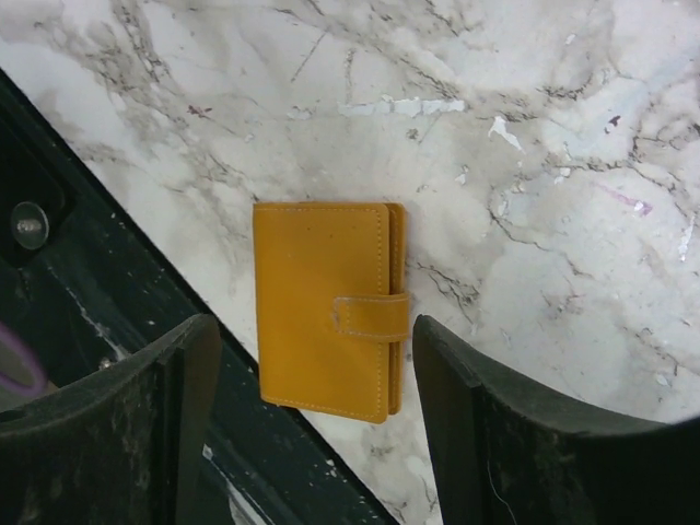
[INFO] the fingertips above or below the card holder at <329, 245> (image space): below
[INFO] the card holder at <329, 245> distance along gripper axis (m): 0.07
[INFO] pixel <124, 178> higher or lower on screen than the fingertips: higher
